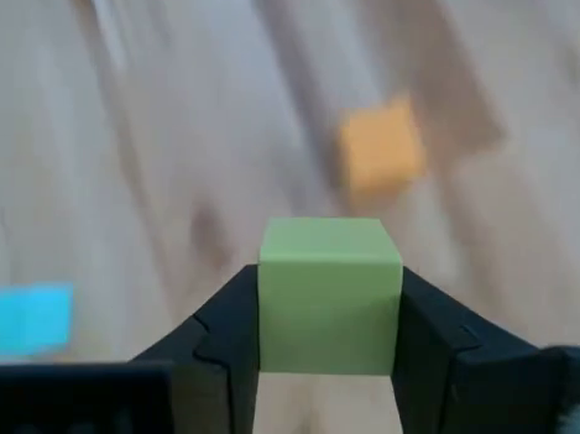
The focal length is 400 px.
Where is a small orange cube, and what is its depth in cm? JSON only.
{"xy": [382, 151], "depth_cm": 16.4}
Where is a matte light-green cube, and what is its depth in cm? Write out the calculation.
Position in the image: (329, 256)
Endpoints: (258, 294), (399, 297)
Apparent span = sqrt((399 - 258)^2 + (297 - 294)^2) = 141 px
Actual span ≈ 3.0 cm
Distance from the camera = focal length * actual span / apparent span = 400 * 3.0 / 141 = 8.5 cm
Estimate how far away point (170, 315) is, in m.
0.20
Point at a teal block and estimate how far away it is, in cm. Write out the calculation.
Position in the image: (21, 314)
Endpoints: (21, 287), (21, 355)
Apparent span = 355 - 287 = 68 px
Actual span ≈ 3.1 cm
Distance from the camera = focal length * actual span / apparent span = 400 * 3.1 / 68 = 18.2 cm
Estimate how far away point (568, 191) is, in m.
0.18
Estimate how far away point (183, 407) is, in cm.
4.6
